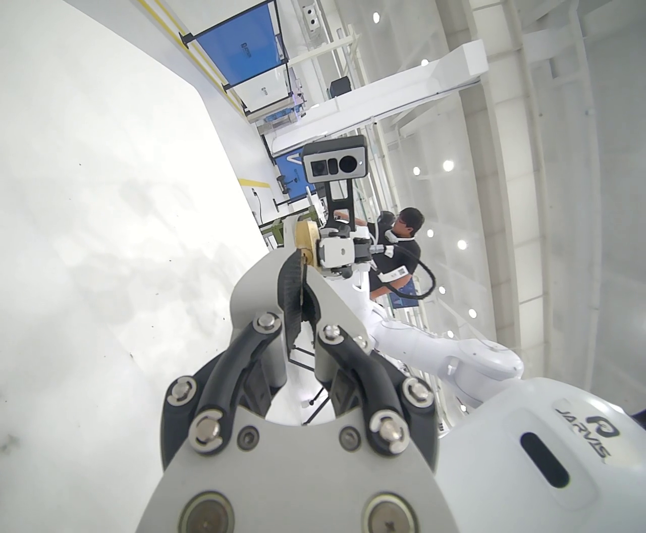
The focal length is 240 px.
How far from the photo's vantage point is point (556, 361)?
3.554 m

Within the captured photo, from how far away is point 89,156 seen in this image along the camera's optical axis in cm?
21.1

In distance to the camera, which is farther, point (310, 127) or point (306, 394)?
point (310, 127)

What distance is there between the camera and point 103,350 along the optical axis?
16.9cm

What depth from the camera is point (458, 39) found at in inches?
118.09

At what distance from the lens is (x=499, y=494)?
0.827 ft

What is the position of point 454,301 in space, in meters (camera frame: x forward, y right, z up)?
(5.231, 3.294, -0.696)

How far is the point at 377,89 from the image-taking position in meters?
3.496

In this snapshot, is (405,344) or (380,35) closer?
(405,344)

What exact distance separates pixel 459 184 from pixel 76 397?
5079mm

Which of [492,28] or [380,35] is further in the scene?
[380,35]

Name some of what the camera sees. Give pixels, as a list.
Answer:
- padlock [306, 243]

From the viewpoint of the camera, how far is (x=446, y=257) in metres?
5.036

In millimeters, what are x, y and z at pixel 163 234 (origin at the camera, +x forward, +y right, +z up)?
(285, -170, 41)

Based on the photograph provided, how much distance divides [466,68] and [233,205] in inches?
149.14

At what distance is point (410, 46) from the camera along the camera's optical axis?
371.9 cm

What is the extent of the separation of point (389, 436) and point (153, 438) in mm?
213

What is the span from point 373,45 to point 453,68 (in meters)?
2.265
